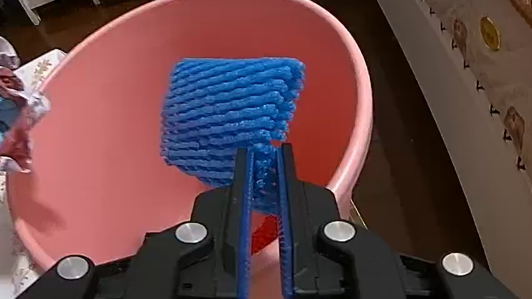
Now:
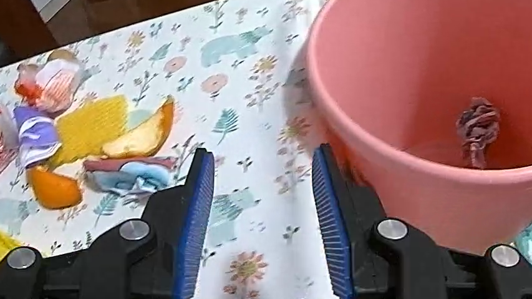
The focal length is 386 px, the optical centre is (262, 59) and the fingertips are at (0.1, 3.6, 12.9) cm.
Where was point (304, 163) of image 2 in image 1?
[23, 266]
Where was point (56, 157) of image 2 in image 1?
out of view
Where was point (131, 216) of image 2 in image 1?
out of view
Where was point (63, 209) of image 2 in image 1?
out of view
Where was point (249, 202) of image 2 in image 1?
out of view
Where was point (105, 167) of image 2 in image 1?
out of view
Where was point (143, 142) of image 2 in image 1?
out of view
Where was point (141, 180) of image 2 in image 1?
out of view
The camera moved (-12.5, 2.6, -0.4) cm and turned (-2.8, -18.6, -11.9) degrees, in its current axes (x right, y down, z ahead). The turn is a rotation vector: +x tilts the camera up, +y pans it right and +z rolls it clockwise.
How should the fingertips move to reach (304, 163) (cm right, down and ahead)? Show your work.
In image 1: (23, 266)
Lens distortion: too large to triangulate
Depth ≈ 22.0 cm
Right of the camera ≈ 2.5 cm
Down from the camera ≈ 6.1 cm
From the fingertips = (right, down, depth) − fingertips = (2.5, 6.1, 22.0) − (0.1, 3.6, 12.9) = (2.4, 2.5, 9.1) cm
Between the fingers? no
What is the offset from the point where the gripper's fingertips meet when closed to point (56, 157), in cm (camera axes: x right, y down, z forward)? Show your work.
In image 1: out of view, so can't triangulate
Depth ≈ 29.2 cm
Right of the camera ≈ -17.8 cm
Down from the camera ≈ 8.5 cm
From the fingertips = (right, down, depth) − fingertips = (-17.8, 8.5, 29.2) − (0.1, 3.6, 12.9) = (-17.9, 4.9, 16.3) cm
Between the fingers? no
